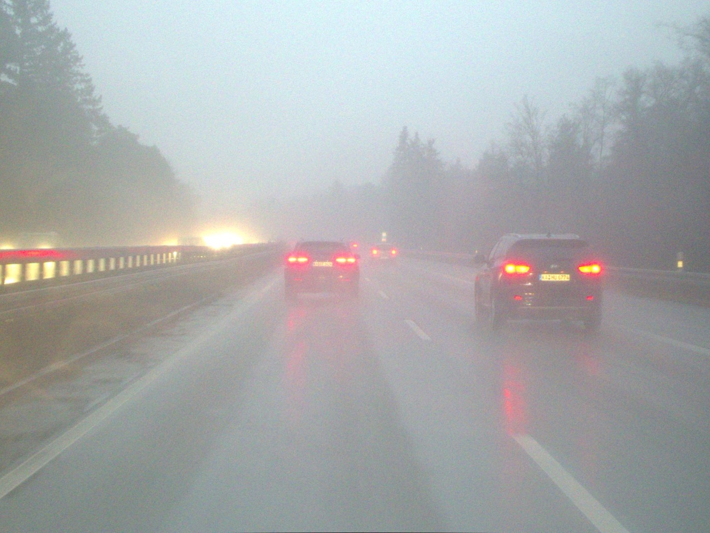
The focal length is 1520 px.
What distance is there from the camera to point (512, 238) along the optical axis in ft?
80.4

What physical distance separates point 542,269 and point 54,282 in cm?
774

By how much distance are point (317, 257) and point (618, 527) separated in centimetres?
2847

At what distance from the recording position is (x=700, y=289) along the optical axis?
42.6 metres

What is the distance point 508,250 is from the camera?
24440 mm

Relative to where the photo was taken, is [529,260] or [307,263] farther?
[307,263]

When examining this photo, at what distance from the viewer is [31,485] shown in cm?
960

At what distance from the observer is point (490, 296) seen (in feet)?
80.4

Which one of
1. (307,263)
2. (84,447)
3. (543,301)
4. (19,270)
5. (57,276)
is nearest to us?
(84,447)

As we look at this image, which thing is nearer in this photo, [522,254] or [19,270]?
[19,270]

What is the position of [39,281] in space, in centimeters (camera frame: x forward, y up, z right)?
(2120, -21, -440)

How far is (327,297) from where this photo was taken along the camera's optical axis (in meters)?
36.4

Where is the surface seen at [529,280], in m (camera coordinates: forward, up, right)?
(24.45, -0.23, 2.80)

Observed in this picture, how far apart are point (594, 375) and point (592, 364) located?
182mm

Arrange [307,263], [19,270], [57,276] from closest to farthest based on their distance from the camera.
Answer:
[19,270] → [57,276] → [307,263]

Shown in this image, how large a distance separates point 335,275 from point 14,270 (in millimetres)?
17305

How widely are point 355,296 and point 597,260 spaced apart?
12.8 metres

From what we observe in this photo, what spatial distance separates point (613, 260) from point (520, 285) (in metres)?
1.53

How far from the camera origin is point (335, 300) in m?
36.5

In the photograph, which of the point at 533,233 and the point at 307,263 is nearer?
the point at 533,233

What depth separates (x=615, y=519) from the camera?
8.40 m

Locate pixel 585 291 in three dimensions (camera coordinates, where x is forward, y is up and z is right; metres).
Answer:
(24.37, -0.40, 3.69)

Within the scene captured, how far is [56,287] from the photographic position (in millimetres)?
22393
